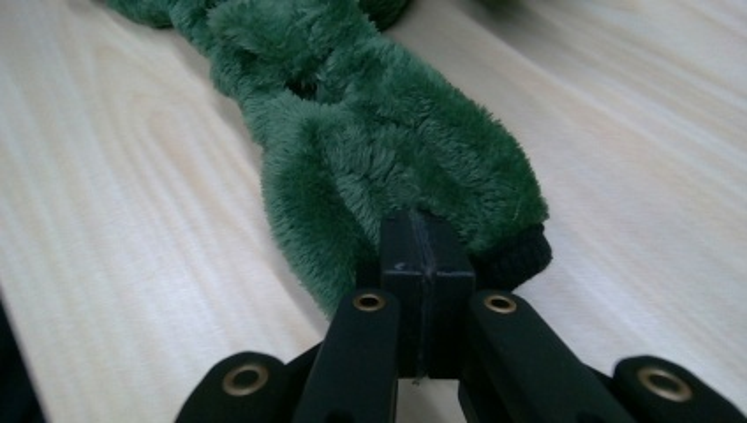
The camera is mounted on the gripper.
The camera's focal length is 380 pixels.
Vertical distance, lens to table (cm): 11.4
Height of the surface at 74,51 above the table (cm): 0.0
